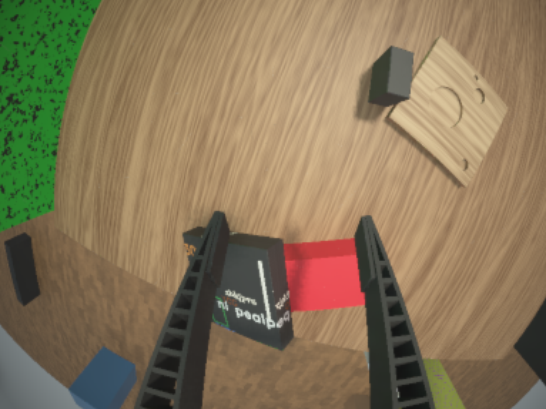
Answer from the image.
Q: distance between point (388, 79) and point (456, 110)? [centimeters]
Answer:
10.6 cm
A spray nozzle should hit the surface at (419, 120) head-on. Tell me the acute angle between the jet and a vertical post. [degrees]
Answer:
0°
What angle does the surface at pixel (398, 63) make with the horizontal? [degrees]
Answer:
2°
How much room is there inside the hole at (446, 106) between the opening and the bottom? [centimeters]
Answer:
0.4 cm
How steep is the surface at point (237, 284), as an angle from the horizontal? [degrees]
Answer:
28°
